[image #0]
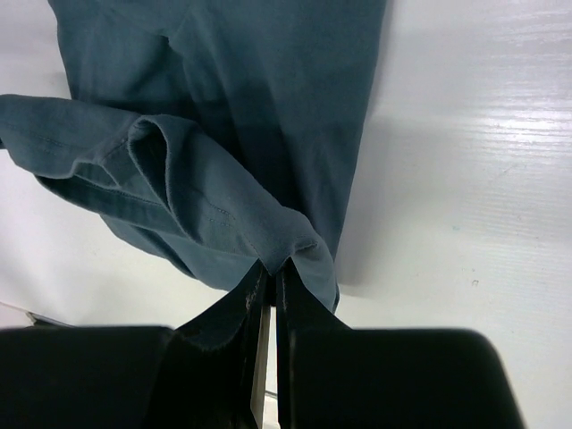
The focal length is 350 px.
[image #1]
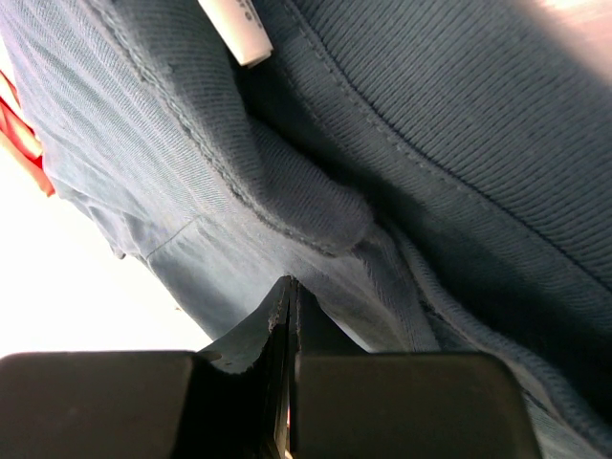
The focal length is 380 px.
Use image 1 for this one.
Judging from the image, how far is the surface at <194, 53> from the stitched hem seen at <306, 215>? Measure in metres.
0.048
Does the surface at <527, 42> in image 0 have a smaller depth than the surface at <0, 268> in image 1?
yes
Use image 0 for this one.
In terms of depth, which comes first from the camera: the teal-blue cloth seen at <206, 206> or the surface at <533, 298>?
teal-blue cloth seen at <206, 206>
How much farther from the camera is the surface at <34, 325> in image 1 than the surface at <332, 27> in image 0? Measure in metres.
0.566
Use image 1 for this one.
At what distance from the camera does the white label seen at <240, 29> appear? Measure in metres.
0.082
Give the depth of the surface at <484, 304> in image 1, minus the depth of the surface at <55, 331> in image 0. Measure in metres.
0.077
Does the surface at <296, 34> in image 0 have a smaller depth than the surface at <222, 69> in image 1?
no
